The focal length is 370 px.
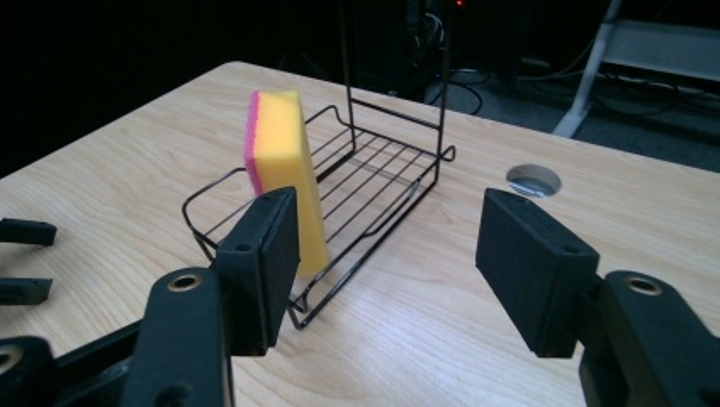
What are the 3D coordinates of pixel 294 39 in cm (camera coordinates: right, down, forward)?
(-26.5, -67.0, 150.7)

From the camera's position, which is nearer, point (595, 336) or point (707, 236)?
point (595, 336)

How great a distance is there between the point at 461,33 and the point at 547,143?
64.29 inches

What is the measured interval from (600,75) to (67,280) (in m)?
2.096

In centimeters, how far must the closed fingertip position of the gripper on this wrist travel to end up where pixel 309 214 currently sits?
10.7

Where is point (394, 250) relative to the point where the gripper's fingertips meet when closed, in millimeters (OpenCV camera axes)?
(21, 33, 200)

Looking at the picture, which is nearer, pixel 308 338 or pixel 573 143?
pixel 308 338

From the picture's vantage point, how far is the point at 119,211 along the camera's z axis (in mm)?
388

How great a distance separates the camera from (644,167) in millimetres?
355

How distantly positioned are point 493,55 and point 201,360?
1.797 meters

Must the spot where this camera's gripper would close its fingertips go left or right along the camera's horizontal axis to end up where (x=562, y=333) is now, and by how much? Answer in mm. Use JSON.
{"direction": "right", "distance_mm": 33}

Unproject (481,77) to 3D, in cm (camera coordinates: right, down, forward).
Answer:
(63.8, -65.9, 192.3)

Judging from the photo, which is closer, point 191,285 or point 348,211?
point 191,285

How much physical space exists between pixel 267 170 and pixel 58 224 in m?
0.335

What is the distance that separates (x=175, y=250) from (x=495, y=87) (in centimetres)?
182.0

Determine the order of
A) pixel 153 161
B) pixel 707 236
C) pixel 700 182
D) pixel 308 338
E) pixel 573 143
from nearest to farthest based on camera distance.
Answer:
1. pixel 308 338
2. pixel 707 236
3. pixel 700 182
4. pixel 573 143
5. pixel 153 161

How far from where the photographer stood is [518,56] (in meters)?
1.398

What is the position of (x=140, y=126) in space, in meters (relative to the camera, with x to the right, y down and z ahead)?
(-0.310, -0.109, 0.519)

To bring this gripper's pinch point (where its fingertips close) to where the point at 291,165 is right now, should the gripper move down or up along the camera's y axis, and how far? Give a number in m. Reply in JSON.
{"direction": "up", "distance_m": 0.026}

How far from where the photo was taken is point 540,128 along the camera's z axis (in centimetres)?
154.1

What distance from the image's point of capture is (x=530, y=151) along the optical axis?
0.388 meters

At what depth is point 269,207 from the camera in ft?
0.293

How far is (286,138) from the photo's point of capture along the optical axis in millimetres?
192

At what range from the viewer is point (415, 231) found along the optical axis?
32.5cm

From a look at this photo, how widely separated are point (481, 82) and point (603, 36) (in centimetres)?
63.9

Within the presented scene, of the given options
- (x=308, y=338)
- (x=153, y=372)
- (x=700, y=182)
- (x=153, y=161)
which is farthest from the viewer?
(x=153, y=161)

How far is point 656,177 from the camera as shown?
0.344m
